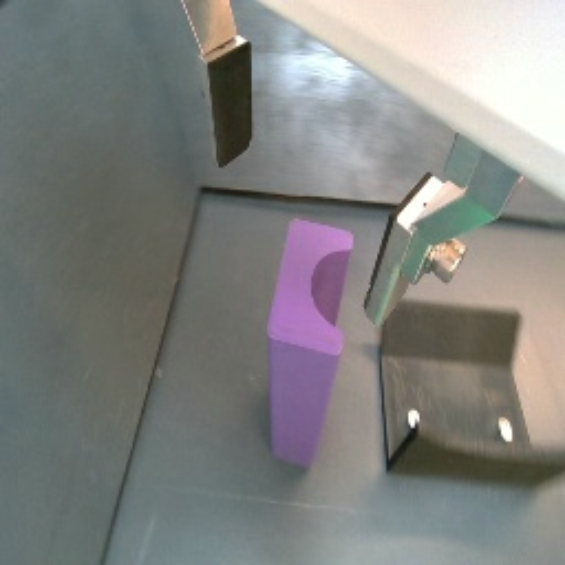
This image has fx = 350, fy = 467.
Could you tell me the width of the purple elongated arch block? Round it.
3 centimetres

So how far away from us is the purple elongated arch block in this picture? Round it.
16 centimetres

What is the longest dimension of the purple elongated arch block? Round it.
15 centimetres

